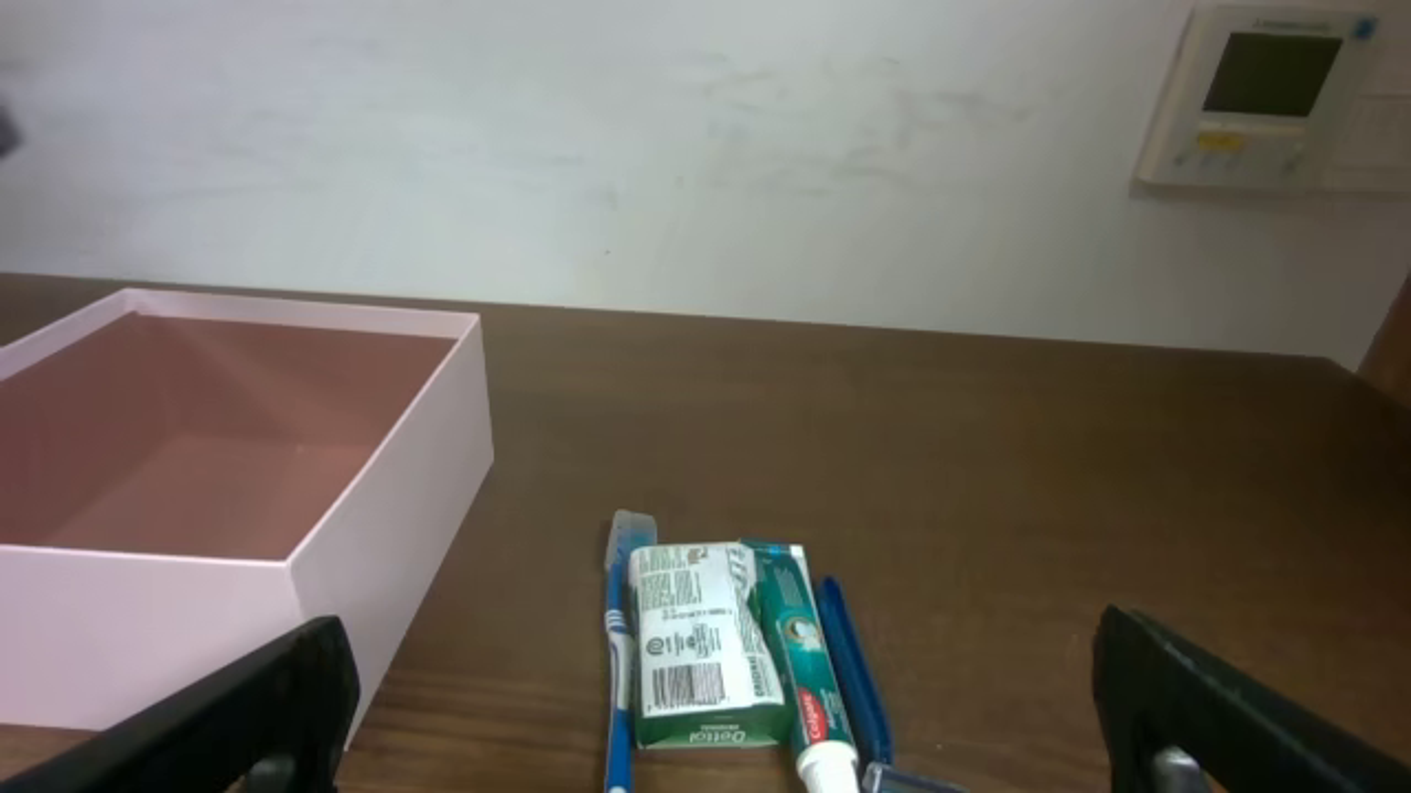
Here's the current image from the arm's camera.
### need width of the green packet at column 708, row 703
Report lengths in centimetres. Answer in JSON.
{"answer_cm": 4.9}

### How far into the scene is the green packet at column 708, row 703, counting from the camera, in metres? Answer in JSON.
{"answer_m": 0.251}

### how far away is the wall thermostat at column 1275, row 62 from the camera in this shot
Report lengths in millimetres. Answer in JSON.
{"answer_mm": 517}

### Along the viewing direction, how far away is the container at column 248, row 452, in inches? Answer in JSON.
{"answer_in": 16.2}

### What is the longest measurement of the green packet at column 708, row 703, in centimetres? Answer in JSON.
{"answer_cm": 8.3}

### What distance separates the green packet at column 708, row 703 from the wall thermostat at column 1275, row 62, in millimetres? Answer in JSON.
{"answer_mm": 606}

